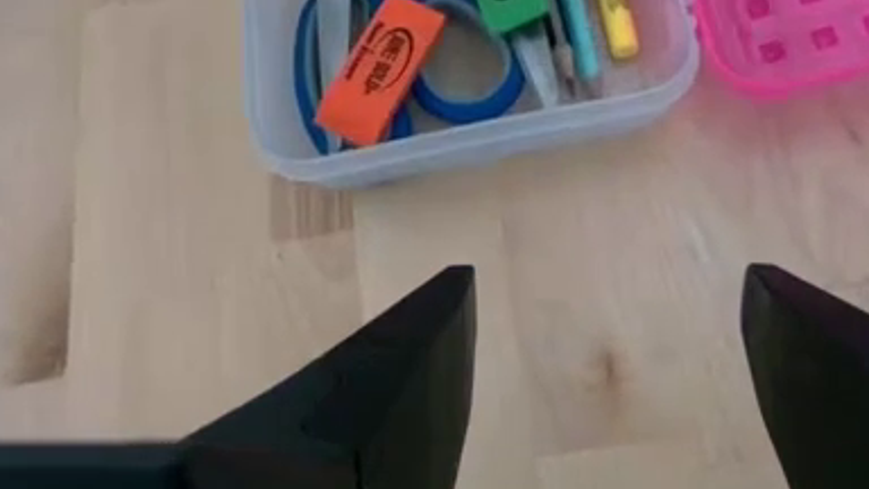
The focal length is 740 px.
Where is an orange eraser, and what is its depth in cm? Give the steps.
Location: (365, 96)
Edges: (341, 137), (416, 3)
Size in the image = √((416 − 341)² + (137 − 3)²) = 154 px
Actual size ≈ 4.9 cm
Distance = focal length × actual size / size in the image = 740 × 4.9 / 154 = 23.5 cm
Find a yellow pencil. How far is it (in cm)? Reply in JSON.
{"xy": [616, 16], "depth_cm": 24.1}
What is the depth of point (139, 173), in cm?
24.4
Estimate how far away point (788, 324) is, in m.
0.089
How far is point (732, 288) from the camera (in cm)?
22.1
